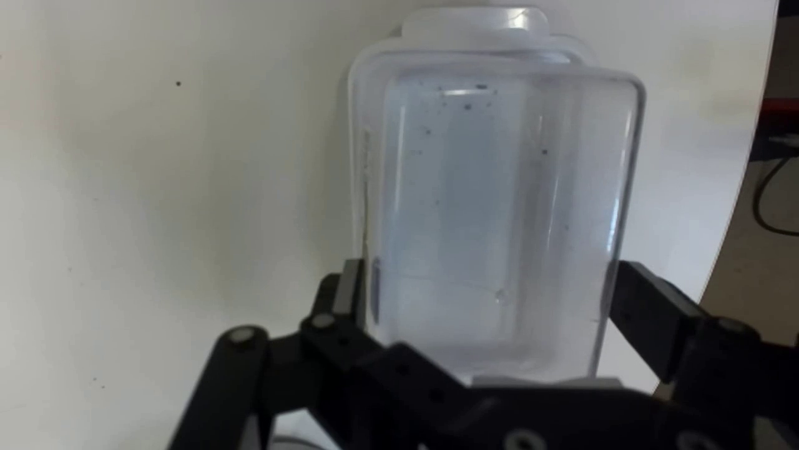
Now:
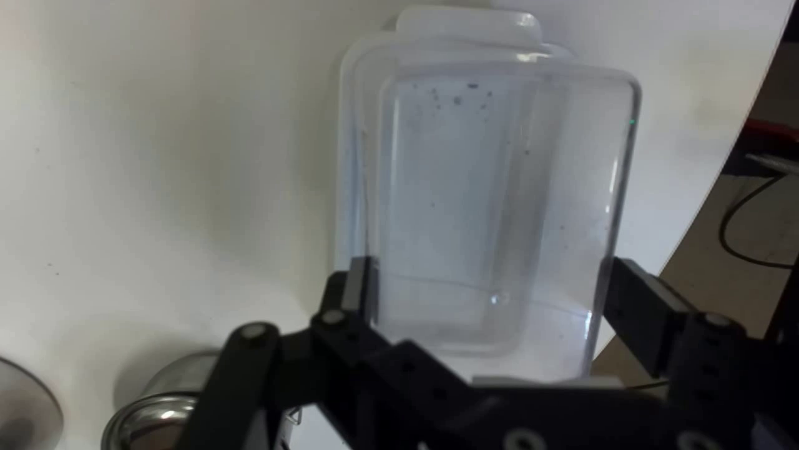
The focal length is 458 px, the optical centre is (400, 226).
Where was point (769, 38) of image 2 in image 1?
[763, 26]
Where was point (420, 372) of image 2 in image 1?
on the gripper
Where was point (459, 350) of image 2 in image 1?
hidden
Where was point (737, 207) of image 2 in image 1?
[765, 183]
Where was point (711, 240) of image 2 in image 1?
[747, 221]
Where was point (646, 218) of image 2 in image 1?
[682, 222]
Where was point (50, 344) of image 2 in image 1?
out of view
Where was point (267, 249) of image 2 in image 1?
hidden
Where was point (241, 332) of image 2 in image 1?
on the gripper
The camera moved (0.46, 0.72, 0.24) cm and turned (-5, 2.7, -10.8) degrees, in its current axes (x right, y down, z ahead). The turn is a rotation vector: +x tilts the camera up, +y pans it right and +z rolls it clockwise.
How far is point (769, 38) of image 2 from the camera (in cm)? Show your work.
Match in image 1: (763, 26)
Lens distortion: small
Without the rotation = (763, 26) rotated by (5, -2.7, 10.8) degrees = (775, 56)
Disparity in y = 56 - 38 = 18 px
Pixels from centre = 56 - 226 = -170 px
Depth = (focal length * move down - pixels from centre * move ahead) / disparity = (458 * 0.72 - (-170) * 0.24) / 18 = (329.76 - (-40.8)) / 18 = 370.56 / 18 = 20.6 cm
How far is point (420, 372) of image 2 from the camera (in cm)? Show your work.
Match in image 1: it moves with the camera, so can't triangulate
Depth by eye: about 9.1 cm
